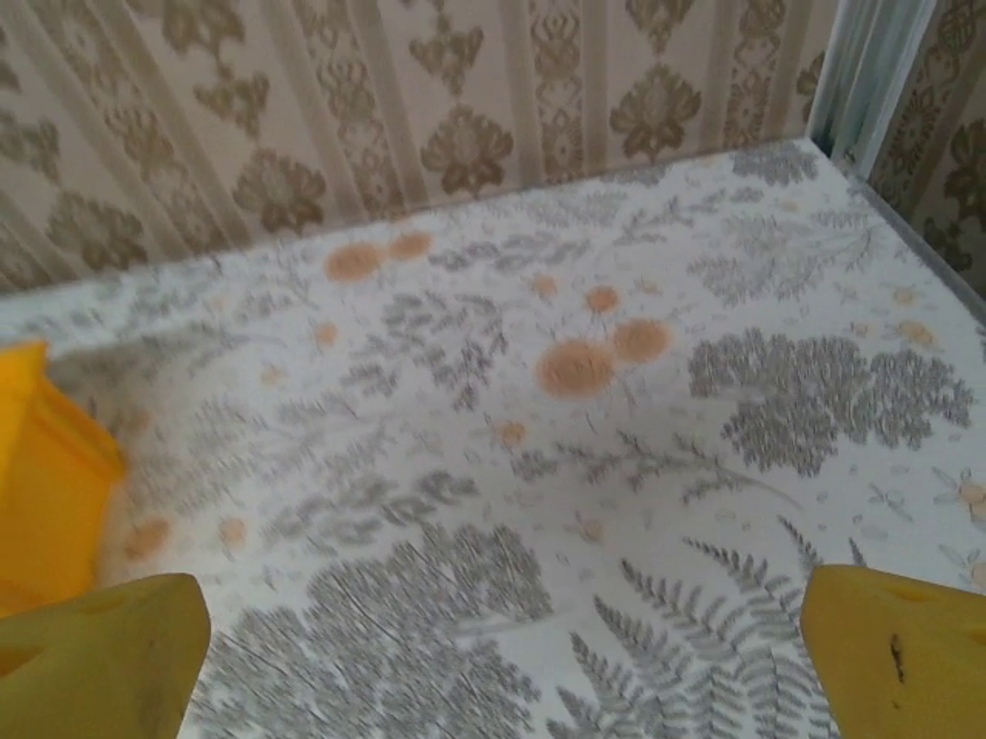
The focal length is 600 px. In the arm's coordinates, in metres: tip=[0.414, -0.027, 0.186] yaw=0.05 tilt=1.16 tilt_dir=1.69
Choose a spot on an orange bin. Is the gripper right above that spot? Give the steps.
Orange bin: at (59, 458)
Going straight down, the gripper lands: below the image
Error right in the image ≈ -0.227 m
Error up in the image ≈ 0.122 m
Image right, in the arm's axes = (cos(yaw), sin(yaw)) = (cos(0.05), sin(0.05)) = (0.999, 0.050)
Image up, in the arm's axes = (-sin(yaw), cos(yaw)) = (-0.050, 0.999)
Move = error right × image right + error up × image up = -0.227 × (0.999, 0.050) + 0.122 × (-0.050, 0.999) = (-0.233, 0.111) m
Goal = tip + move = (0.414, -0.027) + (-0.233, 0.111) = (0.181, 0.084) m
Distance to move = √((-0.233)² + 0.111²) = 0.258 m
Lined up (within 0.02 m)? 0.258 ≥ 0.02, so no
